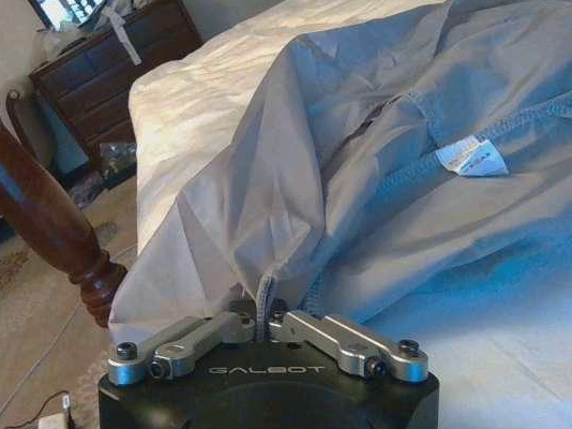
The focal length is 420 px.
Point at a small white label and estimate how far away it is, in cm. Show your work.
Position in the image: (470, 158)
Opposite edges: (472, 136), (472, 176)
Size in the image = 176 - 136 = 40 px
True size: about 2.5 cm
Depth = focal length * true size / size in the image = 420 * 2.5 / 40 = 26.2 cm
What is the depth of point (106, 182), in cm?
303.8
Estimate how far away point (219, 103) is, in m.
0.749
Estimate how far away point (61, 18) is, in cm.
315.5
